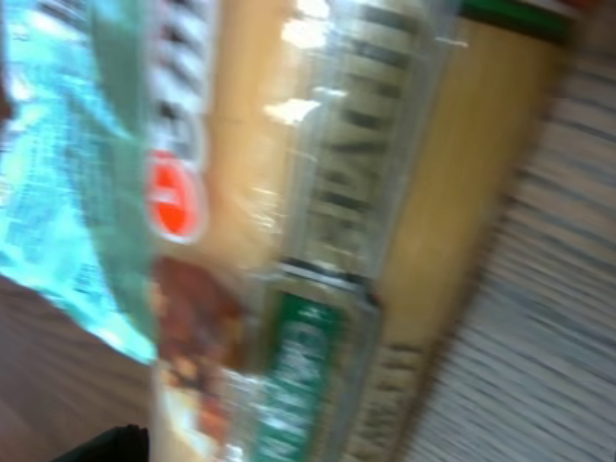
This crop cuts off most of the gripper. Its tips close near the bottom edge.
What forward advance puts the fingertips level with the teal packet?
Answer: 0.061 m
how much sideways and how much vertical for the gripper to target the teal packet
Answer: Left by 0.089 m, then up by 0.025 m
